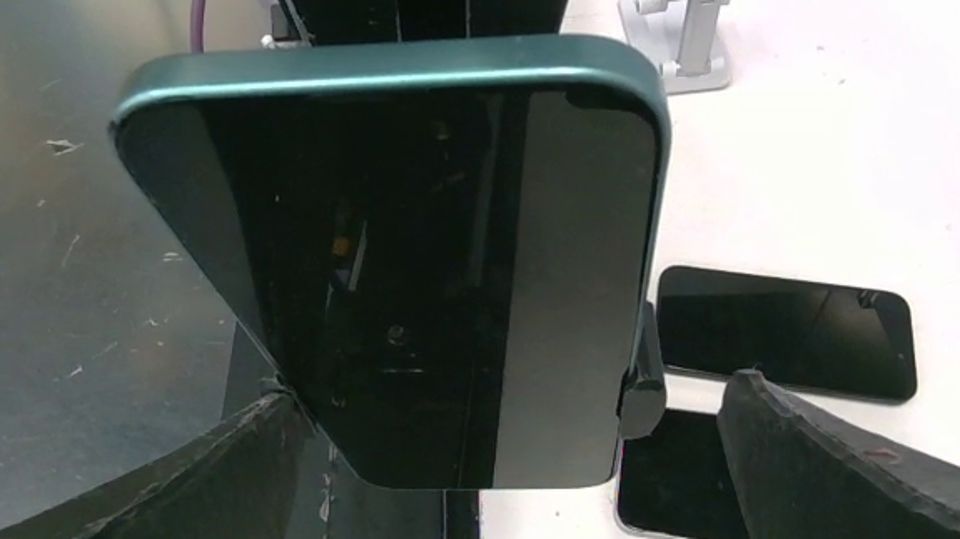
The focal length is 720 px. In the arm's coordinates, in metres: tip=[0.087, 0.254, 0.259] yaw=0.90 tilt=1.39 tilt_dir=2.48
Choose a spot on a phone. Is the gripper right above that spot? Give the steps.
Phone: at (408, 259)
Spot straight below the gripper: (512, 421)
Error right in the picture ≈ -0.016 m
Error up in the picture ≈ 0.009 m
Picture right, in the arm's axes = (cos(yaw), sin(yaw)) = (cos(0.90), sin(0.90)) = (0.622, 0.783)
Picture up, in the arm's axes = (-sin(yaw), cos(yaw)) = (-0.783, 0.622)
Move = error right · picture right + error up · picture up = -0.016 · (0.622, 0.783) + 0.009 · (-0.783, 0.622) = (-0.017, -0.007) m
Target = tip + move = (0.087, 0.254) + (-0.017, -0.007) = (0.070, 0.247) m
Length of the move = √((-0.017)² + (-0.007)²) = 0.018 m
Lined up (within 0.02 m)? 0.018 < 0.02, so yes
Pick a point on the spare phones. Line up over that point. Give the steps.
Spare phones: at (783, 331)
Spot straight below the gripper: (512, 421)
Error right in the picture ≈ 0.153 m
Error up in the picture ≈ 0.137 m
Picture right, in the arm's axes = (cos(yaw), sin(yaw)) = (cos(0.90), sin(0.90)) = (0.622, 0.783)
Picture up, in the arm's axes = (-sin(yaw), cos(yaw)) = (-0.783, 0.622)
Move = error right · picture right + error up · picture up = 0.153 · (0.622, 0.783) + 0.137 · (-0.783, 0.622) = (-0.012, 0.205) m
Target = tip + move = (0.087, 0.254) + (-0.012, 0.205) = (0.075, 0.459) m
Length of the move = √((-0.012)² + 0.205²) = 0.205 m
Lined up already (within 0.02 m)? 0.205 ≥ 0.02, so no
